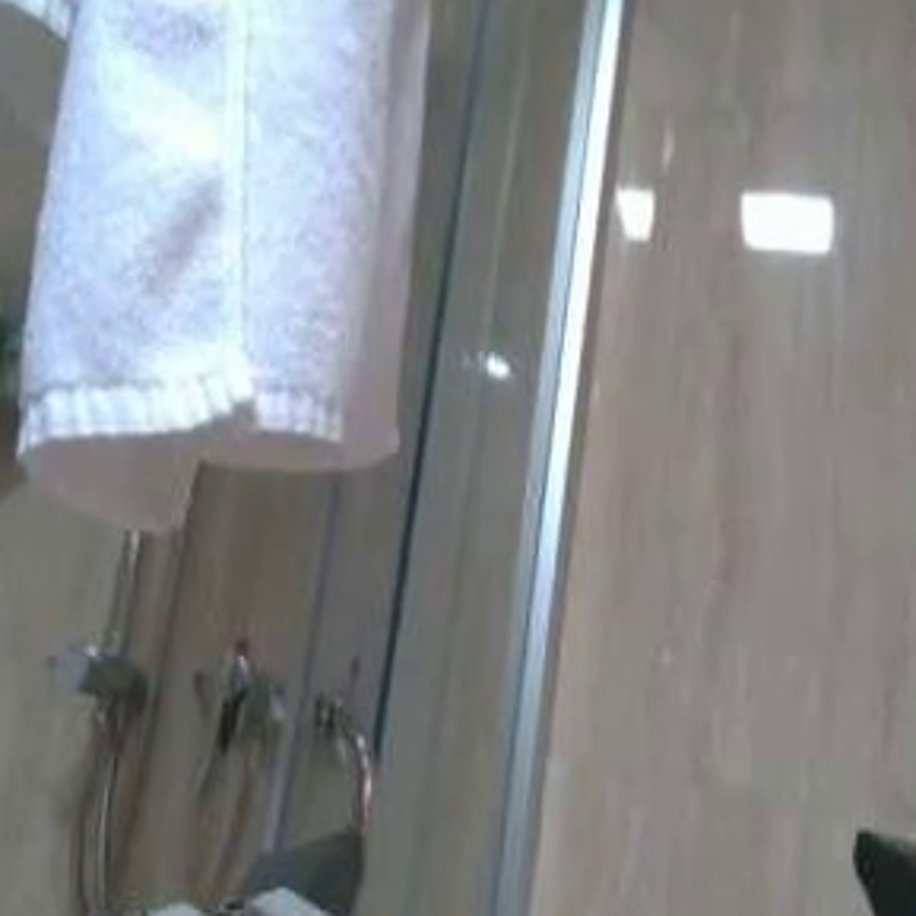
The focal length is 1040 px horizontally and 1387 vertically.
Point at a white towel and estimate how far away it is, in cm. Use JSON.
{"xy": [220, 264], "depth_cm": 45.5}
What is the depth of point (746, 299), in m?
1.146
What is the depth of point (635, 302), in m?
1.171
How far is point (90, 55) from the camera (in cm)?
45.6
